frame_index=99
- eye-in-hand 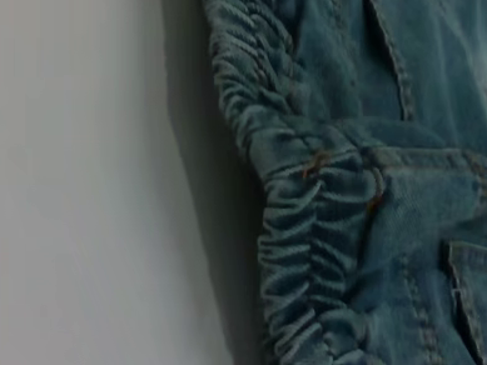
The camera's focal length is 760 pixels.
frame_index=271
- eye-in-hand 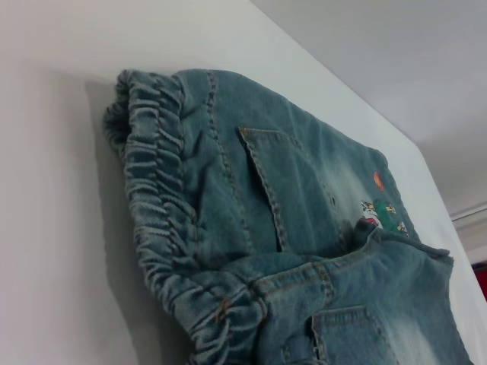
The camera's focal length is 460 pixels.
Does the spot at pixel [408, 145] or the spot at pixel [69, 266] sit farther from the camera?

The spot at pixel [408, 145].

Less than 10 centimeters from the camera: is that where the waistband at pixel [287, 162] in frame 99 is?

Nope.

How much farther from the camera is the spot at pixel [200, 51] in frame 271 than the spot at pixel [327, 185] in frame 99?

13.0 centimeters.

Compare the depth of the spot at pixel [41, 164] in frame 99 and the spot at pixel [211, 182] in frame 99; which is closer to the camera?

The spot at pixel [41, 164] in frame 99.

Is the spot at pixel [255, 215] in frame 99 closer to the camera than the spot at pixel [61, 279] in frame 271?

Nope.

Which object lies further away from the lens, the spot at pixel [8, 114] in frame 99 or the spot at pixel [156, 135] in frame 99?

The spot at pixel [156, 135] in frame 99.

